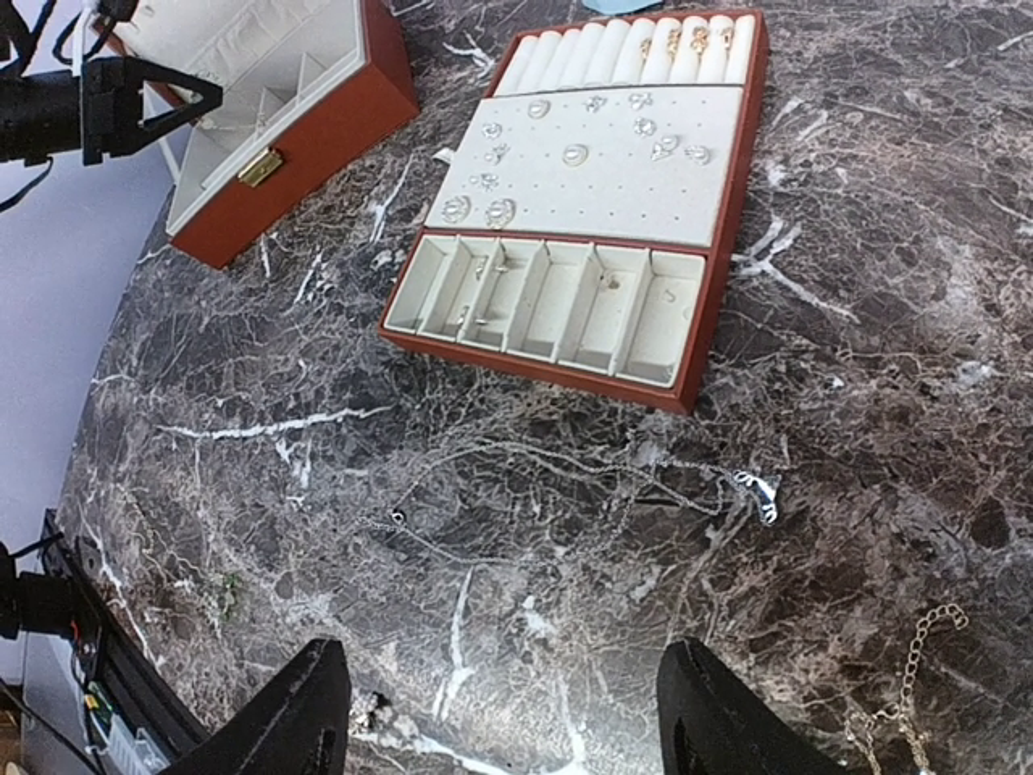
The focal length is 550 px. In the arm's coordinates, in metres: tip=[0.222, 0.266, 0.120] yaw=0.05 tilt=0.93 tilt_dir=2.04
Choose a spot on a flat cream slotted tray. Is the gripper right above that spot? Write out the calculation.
Flat cream slotted tray: pixel (730, 210)
Going straight down, the gripper lands at: (650, 630)
Error right in the image ≈ 0.054 m
Error up in the image ≈ 0.155 m
Image right, in the arm's axes = (cos(yaw), sin(yaw)) = (cos(0.05), sin(0.05)) = (0.999, 0.050)
Image up, in the arm's axes = (-sin(yaw), cos(yaw)) = (-0.050, 0.999)
Move = error right × image right + error up × image up = 0.054 × (0.999, 0.050) + 0.155 × (-0.050, 0.999) = (0.046, 0.158) m
New position = tip + move = (0.222, 0.266) + (0.046, 0.158) = (0.268, 0.424) m
Length of the move = √(0.046² + 0.158²) = 0.165 m
Lined up (within 0.02 m)? 0.165 ≥ 0.02, so no
